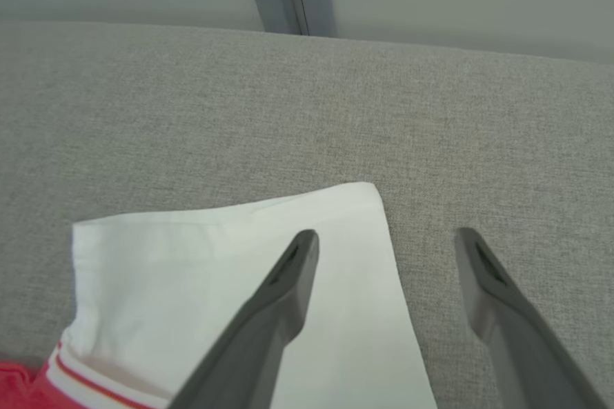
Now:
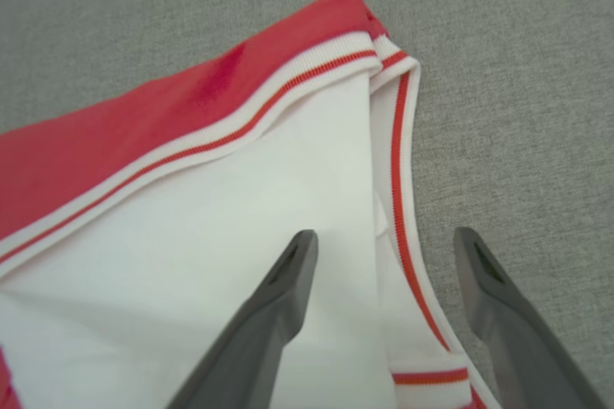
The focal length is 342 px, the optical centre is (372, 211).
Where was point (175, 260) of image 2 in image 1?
out of view
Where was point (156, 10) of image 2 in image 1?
hidden
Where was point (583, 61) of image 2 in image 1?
out of view
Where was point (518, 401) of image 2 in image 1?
on the gripper
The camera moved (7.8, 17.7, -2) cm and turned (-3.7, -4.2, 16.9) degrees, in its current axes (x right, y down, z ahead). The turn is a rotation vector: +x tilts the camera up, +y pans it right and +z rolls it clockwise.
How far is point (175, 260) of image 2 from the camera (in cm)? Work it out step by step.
In image 1: out of view, so can't triangulate
Depth ≈ 12.8 cm
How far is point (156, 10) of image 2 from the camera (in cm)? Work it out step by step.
In image 1: hidden, so can't triangulate
Depth ≈ 16.5 cm
